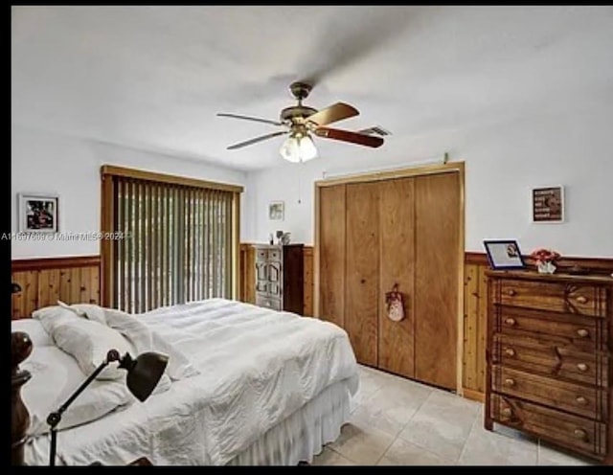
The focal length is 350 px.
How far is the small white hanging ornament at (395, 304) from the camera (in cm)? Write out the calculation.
Opposite edges: (393, 284), (399, 322)
Physical size ≈ 38.5 cm
Size in pixels = sqrt((399 - 393)^2 + (322 - 284)^2) = 38 px
Distance = focal length * physical size / size in pixels = 350 * 38.5 / 38 = 354.6 cm
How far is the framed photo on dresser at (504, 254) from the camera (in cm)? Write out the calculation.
Opposite edges: (483, 241), (524, 267)
Physical size ≈ 37.9 cm
Size in pixels = sqrt((524 - 483)^2 + (267 - 241)^2) = 49 px
Distance = focal length * physical size / size in pixels = 350 * 37.9 / 49 = 270.7 cm
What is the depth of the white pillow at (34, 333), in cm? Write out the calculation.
Opposite edges: (13, 319), (53, 345)
Physical size ≈ 26.1 cm
Size in pixels = sqrt((53 - 13)^2 + (345 - 319)^2) = 48 px
Distance = focal length * physical size / size in pixels = 350 * 26.1 / 48 = 190.3 cm
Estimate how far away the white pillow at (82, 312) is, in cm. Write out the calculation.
Opposite edges: (57, 301), (105, 317)
Physical size ≈ 29.5 cm
Size in pixels = sqrt((105 - 57)^2 + (317 - 301)^2) = 51 px
Distance = focal length * physical size / size in pixels = 350 * 29.5 / 51 = 202.5 cm
